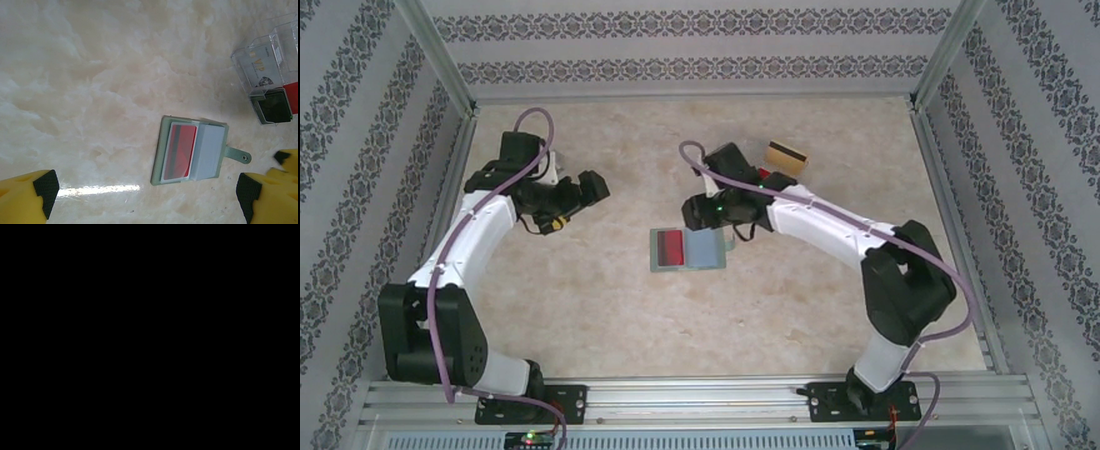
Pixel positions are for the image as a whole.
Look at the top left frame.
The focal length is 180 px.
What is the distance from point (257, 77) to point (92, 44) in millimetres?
300

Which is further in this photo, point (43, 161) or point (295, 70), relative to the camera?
point (295, 70)

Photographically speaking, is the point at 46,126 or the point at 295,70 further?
the point at 295,70

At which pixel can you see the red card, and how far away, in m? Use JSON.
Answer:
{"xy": [181, 151], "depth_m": 0.288}

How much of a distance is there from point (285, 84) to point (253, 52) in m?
0.101

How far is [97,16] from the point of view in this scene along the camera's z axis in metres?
0.200

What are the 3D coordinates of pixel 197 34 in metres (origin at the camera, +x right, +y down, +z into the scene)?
(0.079, -0.121, 0.279)

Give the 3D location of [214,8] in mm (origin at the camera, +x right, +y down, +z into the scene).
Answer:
(108, -168, 289)

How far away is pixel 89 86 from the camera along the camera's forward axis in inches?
8.15

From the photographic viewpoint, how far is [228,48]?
32.2cm

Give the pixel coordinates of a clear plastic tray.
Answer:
(261, 46)

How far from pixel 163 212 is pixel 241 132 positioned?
229 mm

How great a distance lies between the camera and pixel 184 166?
0.973 ft

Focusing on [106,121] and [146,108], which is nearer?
[106,121]

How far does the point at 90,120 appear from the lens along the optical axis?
213mm

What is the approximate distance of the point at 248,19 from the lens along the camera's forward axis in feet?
1.111

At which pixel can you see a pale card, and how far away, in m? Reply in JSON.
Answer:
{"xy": [262, 65], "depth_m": 0.320}

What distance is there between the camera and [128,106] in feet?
0.776

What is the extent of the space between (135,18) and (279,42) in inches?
10.06

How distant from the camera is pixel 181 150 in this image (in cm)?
28.7

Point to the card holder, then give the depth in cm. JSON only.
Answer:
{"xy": [191, 151], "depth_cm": 29.9}

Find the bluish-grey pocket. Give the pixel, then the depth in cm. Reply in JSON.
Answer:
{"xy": [209, 151], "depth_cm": 32.0}
